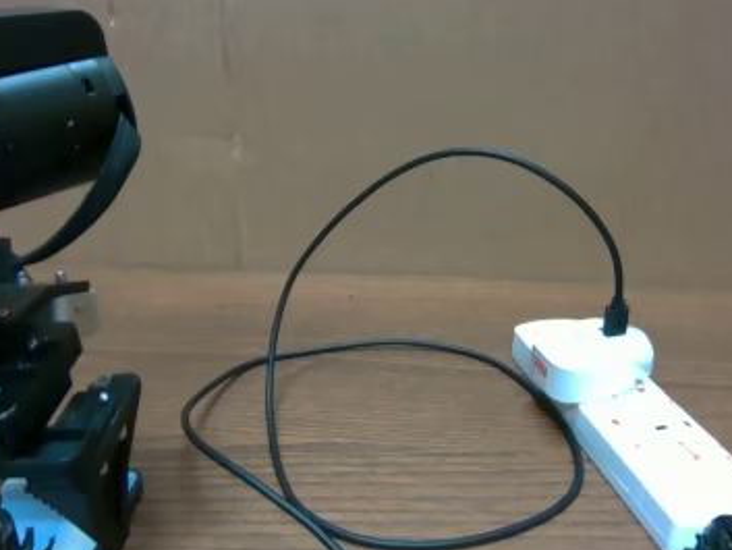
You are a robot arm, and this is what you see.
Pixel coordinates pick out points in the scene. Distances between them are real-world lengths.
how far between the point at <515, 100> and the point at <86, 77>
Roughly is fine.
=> 16 inches
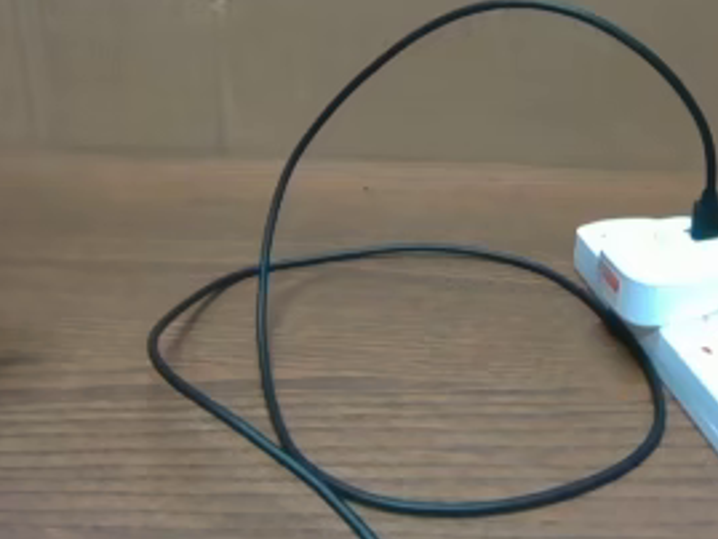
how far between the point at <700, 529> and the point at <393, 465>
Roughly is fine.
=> 5 inches
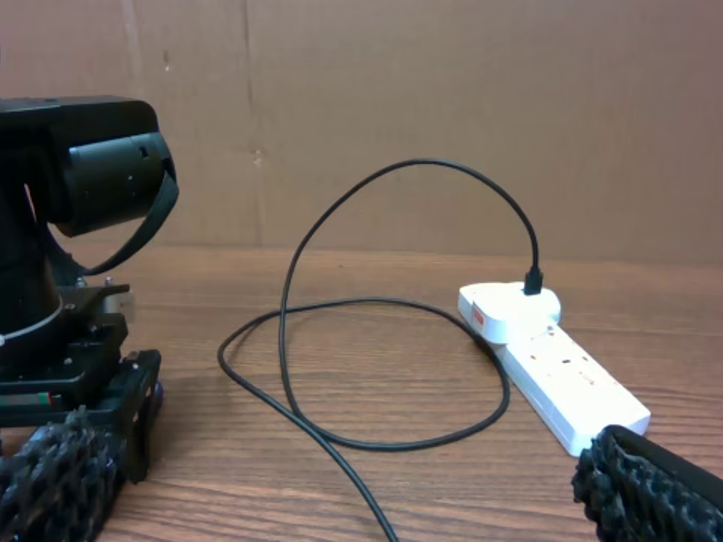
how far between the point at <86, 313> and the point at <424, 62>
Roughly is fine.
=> 17 inches
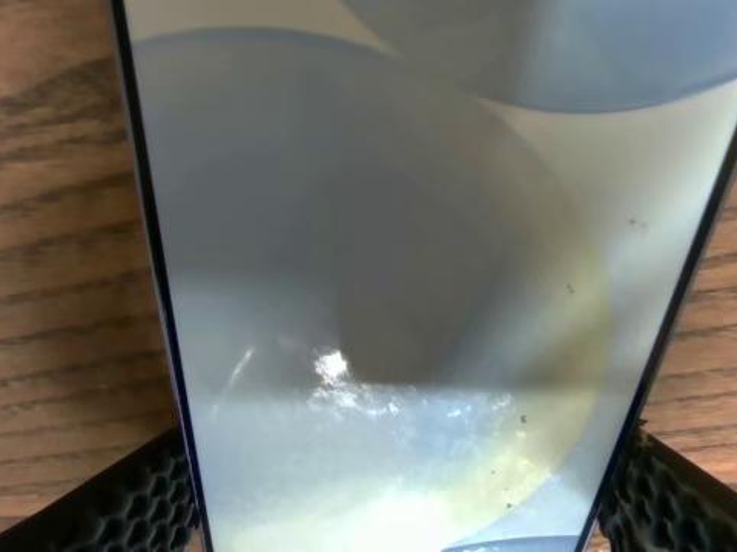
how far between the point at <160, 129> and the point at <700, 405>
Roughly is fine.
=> 4 inches
